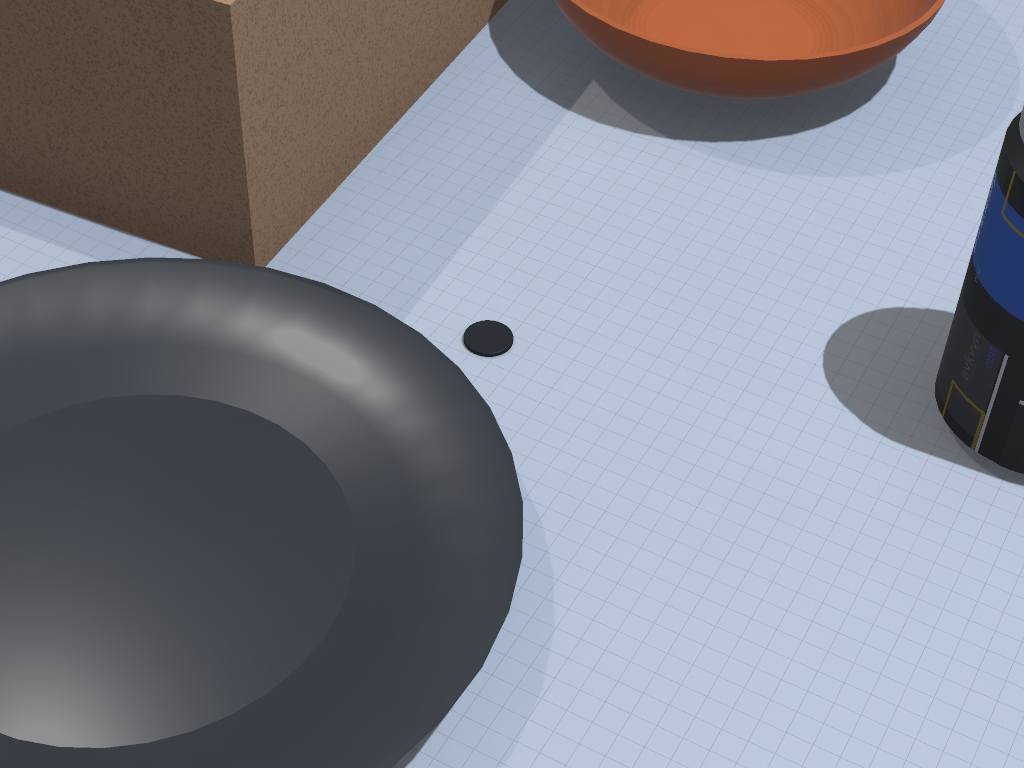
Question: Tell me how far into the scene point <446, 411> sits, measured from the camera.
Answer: About 57.7 centimeters.

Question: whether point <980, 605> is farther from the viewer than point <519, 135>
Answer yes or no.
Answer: No.

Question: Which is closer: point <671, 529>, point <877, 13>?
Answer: Point <671, 529>.

